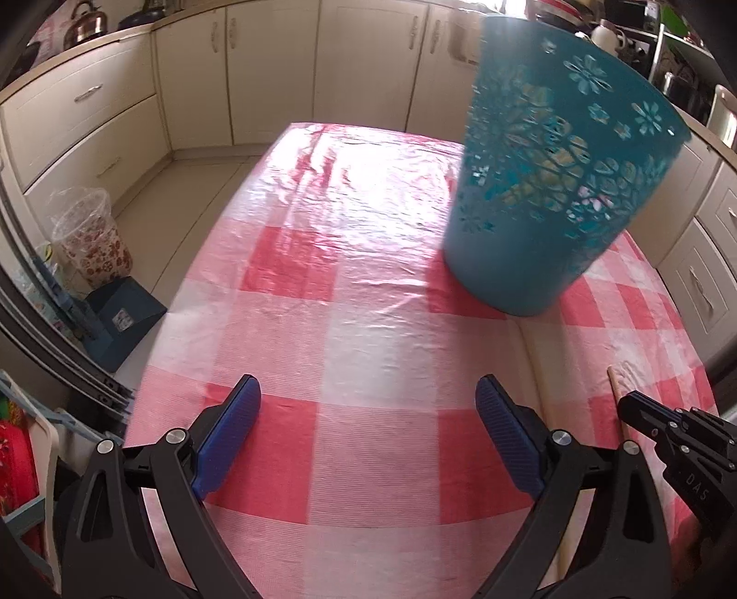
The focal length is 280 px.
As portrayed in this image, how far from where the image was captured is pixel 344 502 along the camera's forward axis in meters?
0.10

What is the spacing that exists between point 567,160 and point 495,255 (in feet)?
0.23

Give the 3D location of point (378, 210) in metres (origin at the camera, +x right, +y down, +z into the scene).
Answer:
(0.009, -0.069, 0.213)

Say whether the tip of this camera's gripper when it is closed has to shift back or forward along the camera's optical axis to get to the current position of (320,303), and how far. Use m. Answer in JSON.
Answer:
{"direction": "forward", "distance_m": 0.024}

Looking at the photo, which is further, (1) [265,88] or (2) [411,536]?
(1) [265,88]

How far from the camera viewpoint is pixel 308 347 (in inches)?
5.40

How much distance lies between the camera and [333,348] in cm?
13.9

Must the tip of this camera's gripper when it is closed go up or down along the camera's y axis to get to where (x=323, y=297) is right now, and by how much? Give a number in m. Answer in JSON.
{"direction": "up", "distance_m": 0.036}

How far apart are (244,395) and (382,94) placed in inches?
43.31

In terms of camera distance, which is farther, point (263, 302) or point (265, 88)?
point (265, 88)

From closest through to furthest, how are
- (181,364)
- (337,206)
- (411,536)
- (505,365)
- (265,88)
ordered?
(411,536), (181,364), (505,365), (337,206), (265,88)

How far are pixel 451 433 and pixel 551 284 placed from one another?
3.96 inches

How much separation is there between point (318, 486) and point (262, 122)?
1250 mm

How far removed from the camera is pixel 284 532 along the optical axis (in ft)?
0.27

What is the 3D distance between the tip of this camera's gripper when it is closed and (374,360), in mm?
10

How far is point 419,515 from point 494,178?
15.8 cm

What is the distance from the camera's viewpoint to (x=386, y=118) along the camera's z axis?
933 millimetres

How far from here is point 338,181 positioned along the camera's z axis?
229mm

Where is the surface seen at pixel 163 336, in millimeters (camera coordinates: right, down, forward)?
(-108, 20, 123)

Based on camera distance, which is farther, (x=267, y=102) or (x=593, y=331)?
(x=267, y=102)

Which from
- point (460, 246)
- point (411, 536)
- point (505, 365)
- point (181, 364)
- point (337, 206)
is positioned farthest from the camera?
point (337, 206)

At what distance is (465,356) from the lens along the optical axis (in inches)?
5.72

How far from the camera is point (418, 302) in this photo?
0.16 metres

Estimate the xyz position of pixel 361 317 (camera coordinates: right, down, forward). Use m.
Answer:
(-0.002, 0.010, 0.153)

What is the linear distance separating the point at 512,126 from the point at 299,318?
0.460 ft

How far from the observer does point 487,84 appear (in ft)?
0.32

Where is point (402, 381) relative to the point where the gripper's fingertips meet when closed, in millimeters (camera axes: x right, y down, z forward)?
(18, 5, 2)
